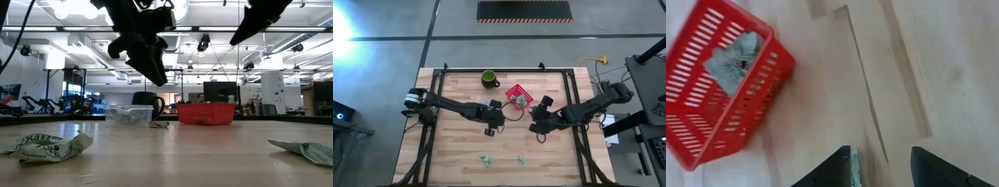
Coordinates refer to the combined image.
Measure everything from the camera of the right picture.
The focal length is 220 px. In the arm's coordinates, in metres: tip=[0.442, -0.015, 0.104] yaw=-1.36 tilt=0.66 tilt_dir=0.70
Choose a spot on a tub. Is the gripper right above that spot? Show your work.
Tub: at (713, 108)
Going straight down, the gripper lands at: (909, 160)
Gap right in the image ≈ -0.235 m
Gap up in the image ≈ 0.066 m
Image right, in the arm's axes = (cos(yaw), sin(yaw)) = (cos(-1.36), sin(-1.36)) = (0.209, -0.978)
Image up, in the arm's axes = (-sin(yaw), cos(yaw)) = (0.978, 0.209)
Move = gap right * image right + gap up * image up = -0.235 * (0.209, -0.978) + 0.066 * (0.978, 0.209) = (0.015, 0.244) m
Goal = tip + move = (0.442, -0.015) + (0.015, 0.244) = (0.457, 0.229) m
Distance to move = sqrt(0.015^2 + 0.244^2) = 0.244 m
Lined up (within 0.02 m)? 0.244 >= 0.02, so no
